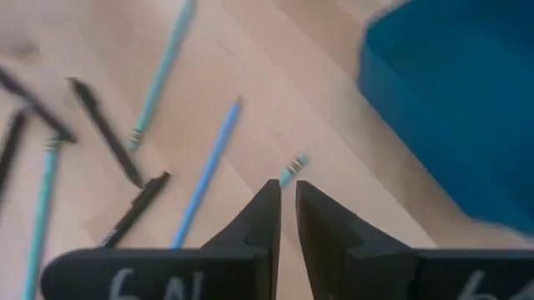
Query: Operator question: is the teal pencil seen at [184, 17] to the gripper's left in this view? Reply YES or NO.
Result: YES
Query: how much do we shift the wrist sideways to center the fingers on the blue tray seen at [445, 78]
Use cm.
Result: 15.6 cm right
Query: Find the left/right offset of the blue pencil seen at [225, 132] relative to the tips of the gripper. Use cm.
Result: 5.0 cm left
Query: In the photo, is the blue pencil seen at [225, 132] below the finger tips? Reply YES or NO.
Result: NO
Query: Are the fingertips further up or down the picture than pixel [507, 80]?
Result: down
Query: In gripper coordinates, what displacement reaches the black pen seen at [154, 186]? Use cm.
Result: 11.2 cm left / 6.1 cm down / 12.0 cm forward
